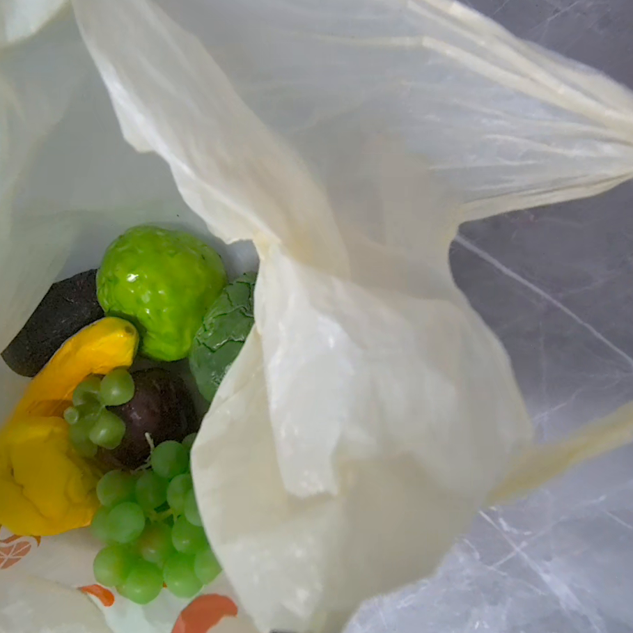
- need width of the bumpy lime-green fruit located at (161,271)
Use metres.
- 0.06 metres
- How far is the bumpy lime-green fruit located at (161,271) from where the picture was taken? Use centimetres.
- 25 centimetres
